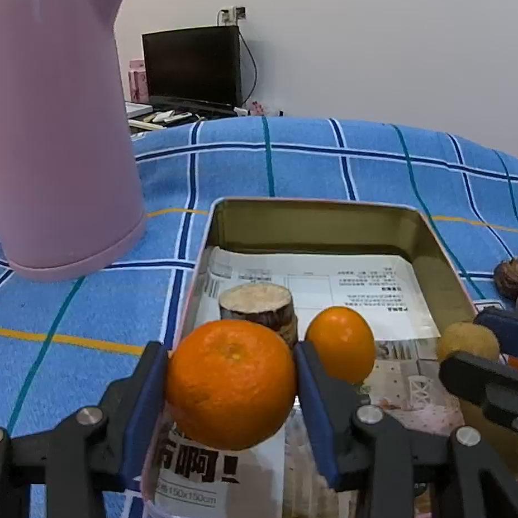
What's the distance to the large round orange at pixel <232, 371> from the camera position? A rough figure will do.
0.10 meters.
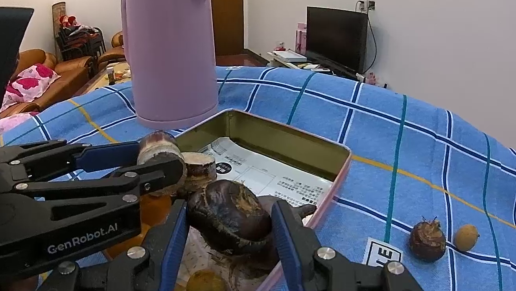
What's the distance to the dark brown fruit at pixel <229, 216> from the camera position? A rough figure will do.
0.11 meters.
